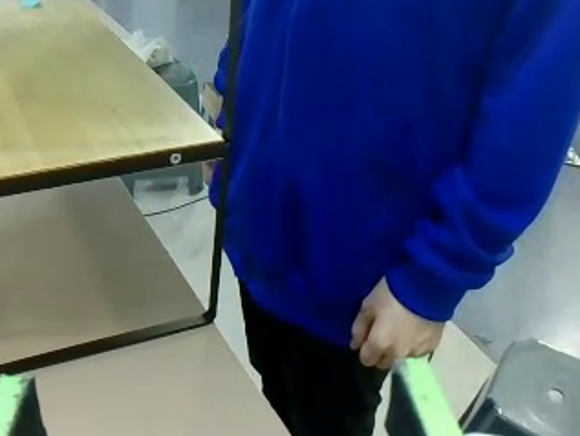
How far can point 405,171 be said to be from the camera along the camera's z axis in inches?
22.85

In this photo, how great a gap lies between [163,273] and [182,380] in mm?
125

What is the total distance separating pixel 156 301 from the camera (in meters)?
0.533

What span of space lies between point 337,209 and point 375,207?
38 mm

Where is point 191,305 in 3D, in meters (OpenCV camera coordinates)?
(-0.080, 0.072, 0.536)

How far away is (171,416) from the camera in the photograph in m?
0.434

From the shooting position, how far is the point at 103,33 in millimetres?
590

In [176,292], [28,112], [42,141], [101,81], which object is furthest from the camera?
[176,292]

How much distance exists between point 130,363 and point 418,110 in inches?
12.12

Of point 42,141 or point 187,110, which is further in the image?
point 187,110

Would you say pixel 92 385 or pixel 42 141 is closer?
pixel 42 141

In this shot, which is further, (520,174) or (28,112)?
(520,174)

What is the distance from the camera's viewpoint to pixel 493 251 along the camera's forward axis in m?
0.563

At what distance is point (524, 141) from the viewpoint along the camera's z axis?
0.505 meters

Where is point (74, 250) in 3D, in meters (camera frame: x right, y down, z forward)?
(-0.194, 0.030, 0.574)

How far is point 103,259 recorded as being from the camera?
1.861 ft

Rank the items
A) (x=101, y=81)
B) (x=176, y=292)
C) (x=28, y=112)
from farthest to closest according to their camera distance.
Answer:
(x=176, y=292) > (x=101, y=81) > (x=28, y=112)

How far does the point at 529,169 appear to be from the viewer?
516 mm

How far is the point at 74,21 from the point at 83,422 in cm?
40.0

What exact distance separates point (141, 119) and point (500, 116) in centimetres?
28.0

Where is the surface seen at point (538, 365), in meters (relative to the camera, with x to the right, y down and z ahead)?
(0.472, 0.274, 1.162)

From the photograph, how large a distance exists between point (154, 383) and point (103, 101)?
20.9cm

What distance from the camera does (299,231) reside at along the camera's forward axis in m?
0.675
